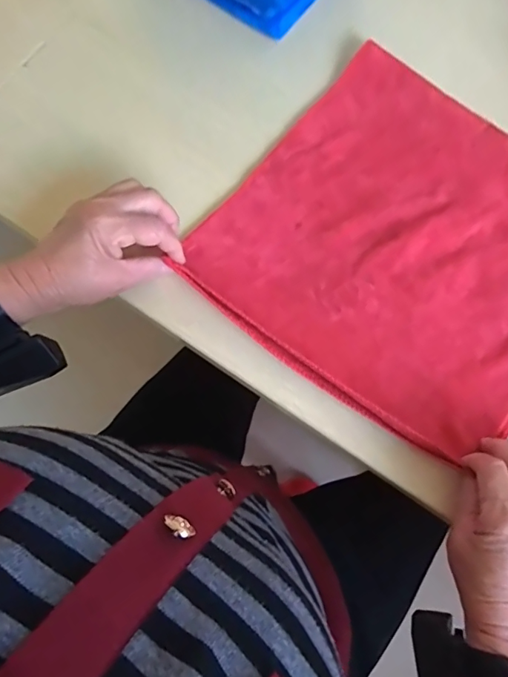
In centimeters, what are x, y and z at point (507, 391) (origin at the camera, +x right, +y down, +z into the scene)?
(21.5, 4.5, 38.0)

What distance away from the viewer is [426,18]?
569mm

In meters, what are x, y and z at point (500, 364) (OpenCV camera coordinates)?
(0.212, 0.023, 0.389)

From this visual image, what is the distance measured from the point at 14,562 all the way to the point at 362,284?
0.334m

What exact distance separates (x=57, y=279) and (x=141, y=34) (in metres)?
0.273

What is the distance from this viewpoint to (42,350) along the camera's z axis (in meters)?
0.384

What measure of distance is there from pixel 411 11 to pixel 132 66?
1.050 ft

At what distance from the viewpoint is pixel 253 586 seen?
206 mm

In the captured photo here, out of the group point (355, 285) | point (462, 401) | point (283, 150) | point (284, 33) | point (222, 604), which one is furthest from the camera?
point (284, 33)

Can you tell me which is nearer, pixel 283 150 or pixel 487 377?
pixel 487 377

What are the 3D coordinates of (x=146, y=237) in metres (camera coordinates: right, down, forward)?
(-0.082, -0.075, 0.387)

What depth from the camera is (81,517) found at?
0.669 feet

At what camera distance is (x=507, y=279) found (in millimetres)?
416

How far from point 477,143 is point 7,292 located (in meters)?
0.430

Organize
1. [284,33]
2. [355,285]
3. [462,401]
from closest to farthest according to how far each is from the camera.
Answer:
[462,401] → [355,285] → [284,33]

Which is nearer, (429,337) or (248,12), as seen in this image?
(429,337)

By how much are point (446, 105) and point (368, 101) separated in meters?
0.076

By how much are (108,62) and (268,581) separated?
1.636 feet

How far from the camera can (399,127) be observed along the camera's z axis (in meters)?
0.467

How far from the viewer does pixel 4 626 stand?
160 millimetres

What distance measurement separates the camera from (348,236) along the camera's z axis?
0.433m

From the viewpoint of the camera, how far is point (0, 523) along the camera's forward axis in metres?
0.190

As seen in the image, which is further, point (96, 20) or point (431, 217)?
point (96, 20)
